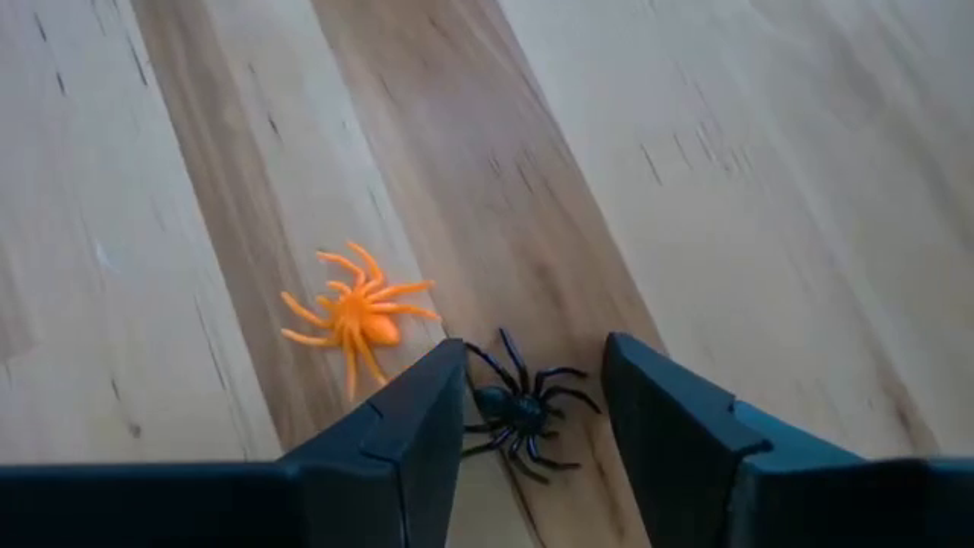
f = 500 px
(1) Estimate the camera's range to the black spider at x=524, y=410. I need it in cm.
Solution: 10.4 cm
(2) What lateral correction lines the TCP up with the orange spider at x=358, y=317, in cm?
Solution: 4.0 cm to the left
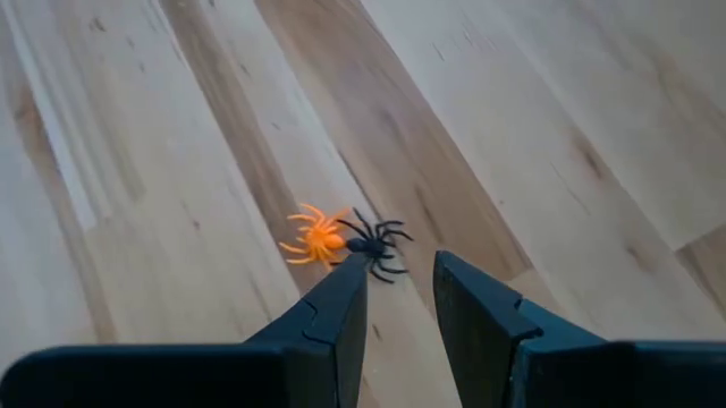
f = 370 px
(3) Estimate the camera's range to the black spider at x=377, y=245. I need it in cm.
Solution: 15.3 cm
(4) What lateral correction lines the TCP up with the black spider at x=377, y=245, in cm?
Solution: 0.8 cm to the left
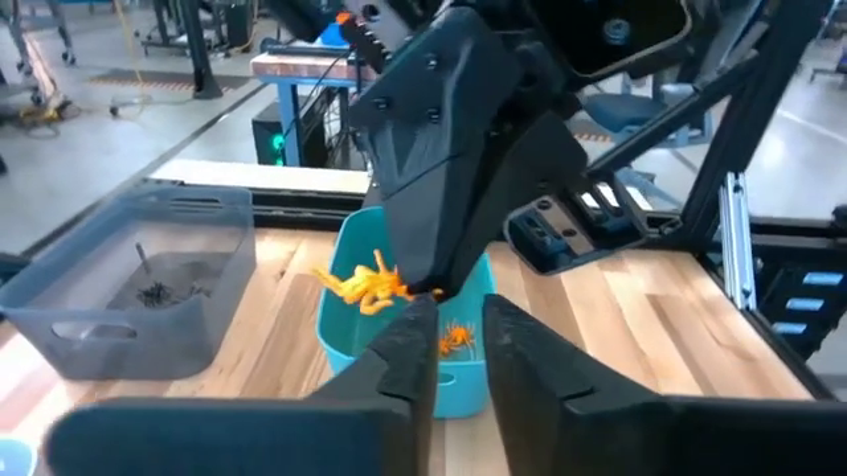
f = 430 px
(5) Estimate the camera's range to the teal bin at x=459, y=388. I need it in cm.
Solution: 29.5 cm
